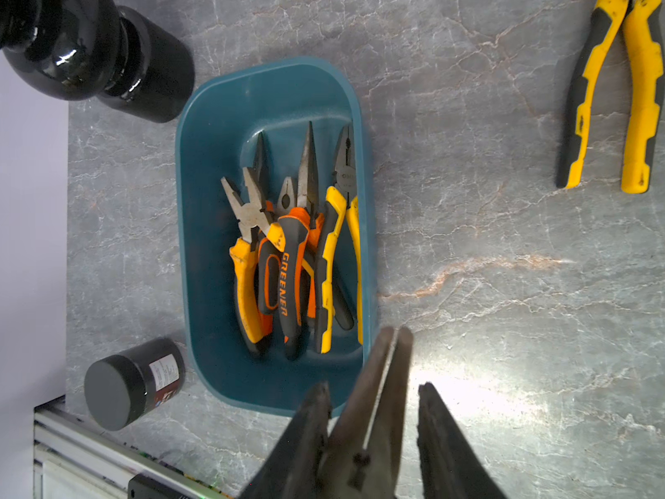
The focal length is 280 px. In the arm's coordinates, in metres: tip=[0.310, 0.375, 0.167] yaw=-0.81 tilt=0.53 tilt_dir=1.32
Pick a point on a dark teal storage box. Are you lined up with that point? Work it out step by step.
Dark teal storage box: pixel (269, 97)
Where the gripper would land: (371, 402)
Error right in the image ≈ -0.128 m
Error up in the image ≈ 0.163 m
Image right, in the arm's axes = (cos(yaw), sin(yaw)) = (cos(-0.81), sin(-0.81)) = (0.689, -0.724)
Image up, in the arm's axes = (-sin(yaw), cos(yaw)) = (0.724, 0.689)
Move = error right * image right + error up * image up = -0.128 * (0.689, -0.724) + 0.163 * (0.724, 0.689) = (0.030, 0.205) m
Goal = tip + move = (0.310, 0.375) + (0.030, 0.205) = (0.340, 0.580) m
Distance to move = sqrt(0.030^2 + 0.205^2) = 0.207 m
Lined up (within 0.02 m)? 0.207 >= 0.02, so no
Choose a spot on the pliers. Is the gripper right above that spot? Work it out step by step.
Pliers: pixel (649, 45)
Where the gripper would land: (371, 402)
Error right in the image ≈ 0.144 m
Error up in the image ≈ 0.168 m
Image right, in the arm's axes = (cos(yaw), sin(yaw)) = (cos(-0.81), sin(-0.81)) = (0.689, -0.724)
Image up, in the arm's axes = (-sin(yaw), cos(yaw)) = (0.724, 0.689)
Move = error right * image right + error up * image up = 0.144 * (0.689, -0.724) + 0.168 * (0.724, 0.689) = (0.221, 0.011) m
Goal = tip + move = (0.310, 0.375) + (0.221, 0.011) = (0.531, 0.386) m
Distance to move = sqrt(0.221^2 + 0.011^2) = 0.221 m
Lined up (within 0.02 m)? 0.221 >= 0.02, so no
